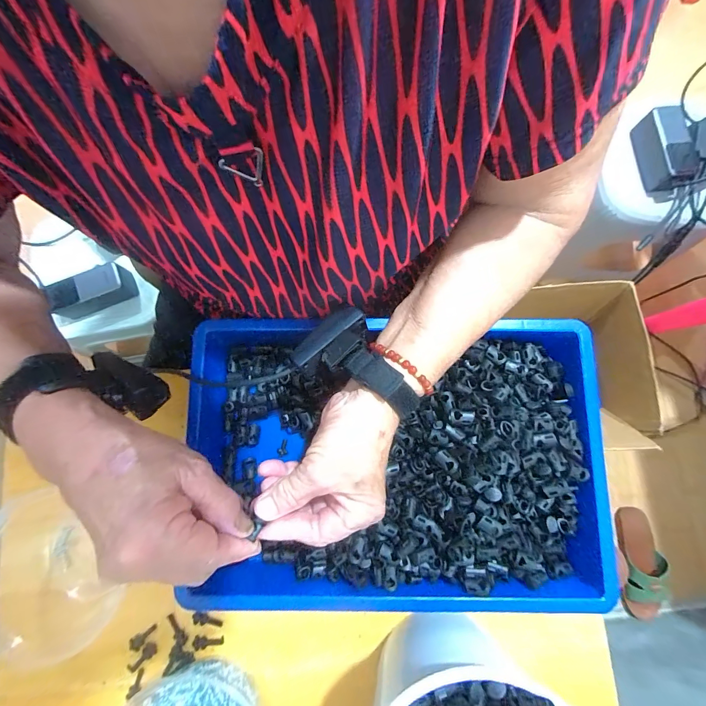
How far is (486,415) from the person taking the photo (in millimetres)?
295

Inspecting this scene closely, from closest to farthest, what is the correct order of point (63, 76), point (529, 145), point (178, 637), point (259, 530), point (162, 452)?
1. point (63, 76)
2. point (529, 145)
3. point (162, 452)
4. point (259, 530)
5. point (178, 637)

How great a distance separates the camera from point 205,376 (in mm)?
313

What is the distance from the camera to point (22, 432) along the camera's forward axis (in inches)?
8.67

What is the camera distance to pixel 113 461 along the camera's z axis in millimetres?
203

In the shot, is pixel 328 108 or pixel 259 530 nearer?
pixel 328 108

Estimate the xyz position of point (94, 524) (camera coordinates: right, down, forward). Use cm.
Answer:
(-14.9, 9.9, 19.3)

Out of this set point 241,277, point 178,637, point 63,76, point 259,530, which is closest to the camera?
point 63,76

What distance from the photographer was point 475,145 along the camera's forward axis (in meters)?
0.188

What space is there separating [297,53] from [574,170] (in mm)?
189

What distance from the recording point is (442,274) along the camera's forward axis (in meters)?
0.263

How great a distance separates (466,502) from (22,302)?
393 millimetres

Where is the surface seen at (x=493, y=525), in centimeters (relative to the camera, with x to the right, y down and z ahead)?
(11.3, 14.0, 27.2)

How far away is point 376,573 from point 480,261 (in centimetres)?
27.2

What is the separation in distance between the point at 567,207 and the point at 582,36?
10.5 cm

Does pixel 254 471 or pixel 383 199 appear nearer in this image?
pixel 383 199

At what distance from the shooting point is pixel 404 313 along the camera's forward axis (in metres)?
0.283

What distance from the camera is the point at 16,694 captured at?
35.1 centimetres

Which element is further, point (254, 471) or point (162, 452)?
point (254, 471)

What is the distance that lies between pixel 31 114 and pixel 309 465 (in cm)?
24.2

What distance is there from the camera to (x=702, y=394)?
83.8 centimetres

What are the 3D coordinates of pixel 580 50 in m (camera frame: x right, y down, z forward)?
(0.104, -0.138, 0.153)

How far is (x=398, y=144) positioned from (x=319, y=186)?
47mm
